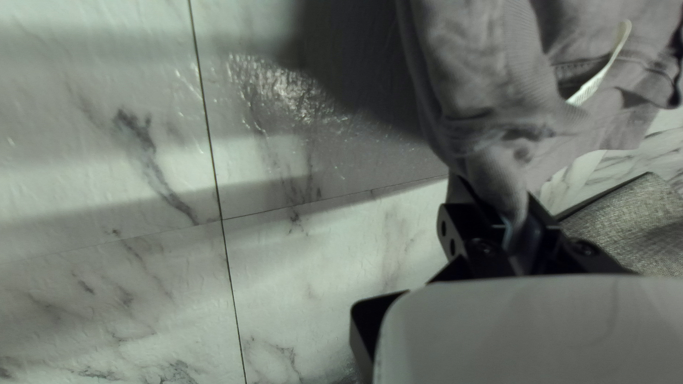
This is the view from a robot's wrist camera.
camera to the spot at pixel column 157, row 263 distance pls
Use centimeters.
It's roughly 20.2 cm from the lens.

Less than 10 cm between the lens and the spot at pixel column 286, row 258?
No.

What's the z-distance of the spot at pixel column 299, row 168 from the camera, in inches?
Roughly 7.7 in from the viewpoint.

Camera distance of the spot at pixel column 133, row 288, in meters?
Somewhere near 0.208 m.

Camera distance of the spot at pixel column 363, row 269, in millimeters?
284 mm.

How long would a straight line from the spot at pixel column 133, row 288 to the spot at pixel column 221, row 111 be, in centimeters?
Approximately 11.8 cm.

